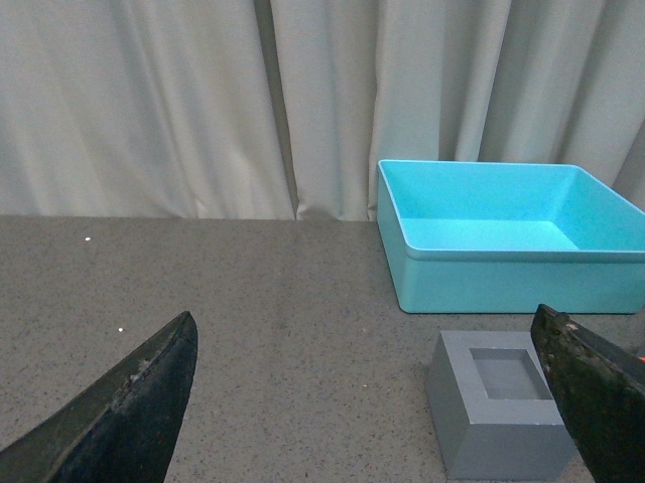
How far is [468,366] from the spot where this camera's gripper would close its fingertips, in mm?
256

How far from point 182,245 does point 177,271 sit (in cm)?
6.6

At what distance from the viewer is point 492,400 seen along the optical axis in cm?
29.5

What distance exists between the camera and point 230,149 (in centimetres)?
60.6

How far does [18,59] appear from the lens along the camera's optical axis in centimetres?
51.7

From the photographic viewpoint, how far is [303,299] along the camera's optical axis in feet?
1.643

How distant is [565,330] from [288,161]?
553 mm

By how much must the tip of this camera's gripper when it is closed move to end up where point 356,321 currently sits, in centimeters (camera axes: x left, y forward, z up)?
(-3.0, 36.9, -6.8)

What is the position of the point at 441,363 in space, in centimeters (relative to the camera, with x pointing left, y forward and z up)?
(-10.3, 34.5, -10.0)

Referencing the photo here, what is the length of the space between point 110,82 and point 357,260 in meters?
0.409

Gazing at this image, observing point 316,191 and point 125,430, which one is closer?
point 125,430

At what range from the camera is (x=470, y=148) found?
60.7 cm

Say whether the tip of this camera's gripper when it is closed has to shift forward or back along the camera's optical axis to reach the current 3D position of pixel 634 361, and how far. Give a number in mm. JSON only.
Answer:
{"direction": "back", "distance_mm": 26}

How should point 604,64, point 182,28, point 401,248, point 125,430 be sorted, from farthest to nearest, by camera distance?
point 604,64 → point 182,28 → point 401,248 → point 125,430

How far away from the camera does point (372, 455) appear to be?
339 millimetres

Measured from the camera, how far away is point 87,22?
48.7 cm

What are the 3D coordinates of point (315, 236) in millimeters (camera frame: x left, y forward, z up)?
(9, 624, 16)

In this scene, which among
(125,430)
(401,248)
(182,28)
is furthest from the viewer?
(182,28)

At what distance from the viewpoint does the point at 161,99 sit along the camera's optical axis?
1.833 ft

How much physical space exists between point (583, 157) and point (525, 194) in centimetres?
10.2

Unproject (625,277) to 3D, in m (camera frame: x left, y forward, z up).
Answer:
(-0.344, 0.451, -0.034)

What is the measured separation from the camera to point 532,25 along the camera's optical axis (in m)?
0.531

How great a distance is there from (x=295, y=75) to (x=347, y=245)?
0.246 metres

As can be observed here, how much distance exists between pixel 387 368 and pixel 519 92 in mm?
444

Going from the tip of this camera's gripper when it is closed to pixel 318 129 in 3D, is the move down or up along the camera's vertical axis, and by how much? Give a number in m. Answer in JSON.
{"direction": "up", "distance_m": 0.182}

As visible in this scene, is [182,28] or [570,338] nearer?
[570,338]

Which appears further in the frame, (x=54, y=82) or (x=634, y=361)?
(x=54, y=82)
